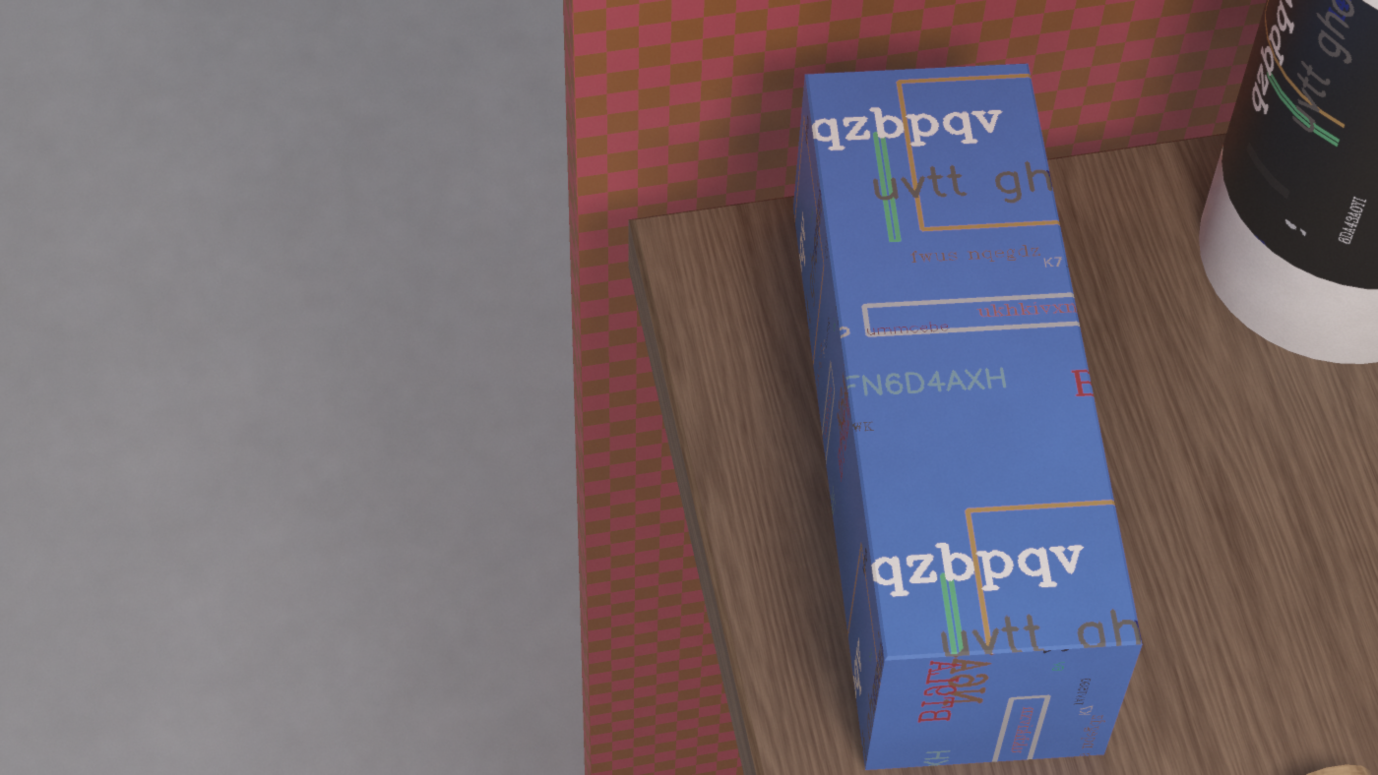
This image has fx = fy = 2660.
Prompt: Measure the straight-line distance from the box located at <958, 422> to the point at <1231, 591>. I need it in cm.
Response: 11.3

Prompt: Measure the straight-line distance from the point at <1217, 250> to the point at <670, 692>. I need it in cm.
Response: 48.8

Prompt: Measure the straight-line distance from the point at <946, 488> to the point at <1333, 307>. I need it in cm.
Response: 16.2

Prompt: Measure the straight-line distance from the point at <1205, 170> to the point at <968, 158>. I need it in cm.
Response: 12.3

